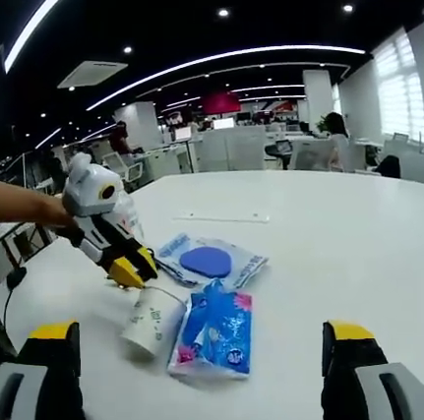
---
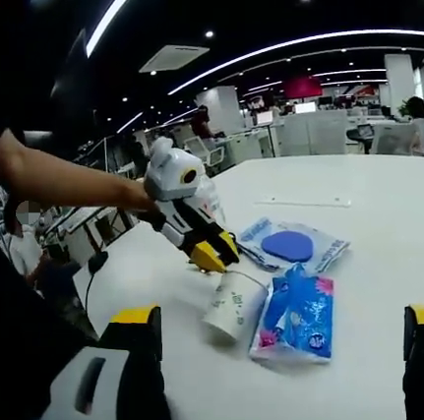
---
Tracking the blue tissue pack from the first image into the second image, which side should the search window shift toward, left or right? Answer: Right.
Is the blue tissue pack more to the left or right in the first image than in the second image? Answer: Left.
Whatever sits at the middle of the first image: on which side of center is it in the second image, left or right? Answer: Right.
